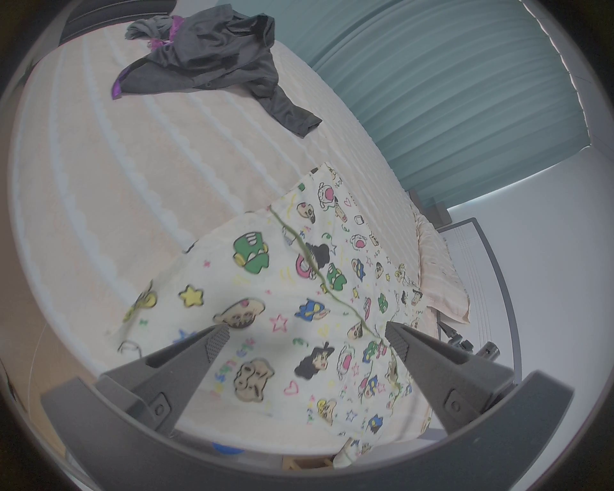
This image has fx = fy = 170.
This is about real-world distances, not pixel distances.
d(point column 406, row 183, point column 268, row 256) - 169.6cm.
camera range to point column 361, row 167 - 56.3cm.
3D dist point column 155, row 276 to point column 295, row 291 - 15.6cm.
point column 361, row 167 distance from point column 444, row 197 - 142.6cm.
depth of point column 444, row 197 - 133.4cm.
depth reading for point column 155, row 276 - 11.8cm.
depth reading for point column 406, row 183 - 140.0cm.
